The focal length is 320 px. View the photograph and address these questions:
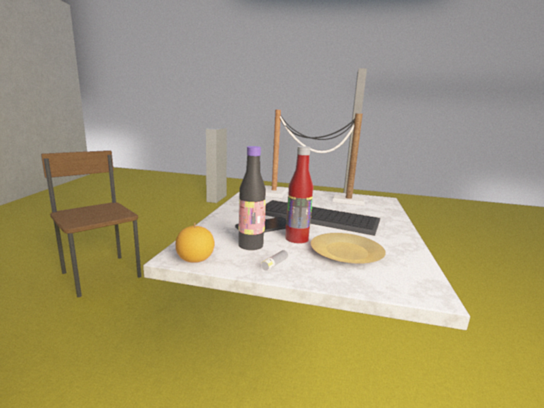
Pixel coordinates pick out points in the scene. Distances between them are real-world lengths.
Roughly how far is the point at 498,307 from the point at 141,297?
2.342 metres

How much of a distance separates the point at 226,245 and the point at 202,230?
0.382 feet

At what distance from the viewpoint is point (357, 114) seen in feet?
3.459

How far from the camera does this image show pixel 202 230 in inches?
25.20

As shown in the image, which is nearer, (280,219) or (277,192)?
(280,219)

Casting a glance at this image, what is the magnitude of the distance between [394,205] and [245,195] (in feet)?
2.225

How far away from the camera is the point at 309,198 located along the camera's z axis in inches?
29.37

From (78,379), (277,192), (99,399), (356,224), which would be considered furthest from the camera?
(78,379)

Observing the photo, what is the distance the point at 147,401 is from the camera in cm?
131.6

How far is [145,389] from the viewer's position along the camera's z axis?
4.491 ft

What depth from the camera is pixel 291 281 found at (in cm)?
60.1

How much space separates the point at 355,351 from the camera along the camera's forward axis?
164.6 centimetres

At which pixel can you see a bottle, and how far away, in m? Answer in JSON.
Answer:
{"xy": [251, 203], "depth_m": 0.689}

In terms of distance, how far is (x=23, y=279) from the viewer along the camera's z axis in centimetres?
214.9

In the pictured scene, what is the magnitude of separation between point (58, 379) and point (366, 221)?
4.926 ft

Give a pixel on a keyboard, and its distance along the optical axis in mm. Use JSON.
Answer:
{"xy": [330, 218], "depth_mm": 911}

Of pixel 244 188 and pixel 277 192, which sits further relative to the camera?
pixel 277 192

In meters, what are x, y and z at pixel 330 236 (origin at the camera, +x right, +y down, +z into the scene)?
(0.146, 0.081, 0.795)

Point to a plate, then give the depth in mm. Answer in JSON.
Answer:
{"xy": [348, 247], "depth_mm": 752}

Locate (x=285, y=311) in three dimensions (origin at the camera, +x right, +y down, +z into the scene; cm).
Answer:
(8.6, 66.3, 194.5)
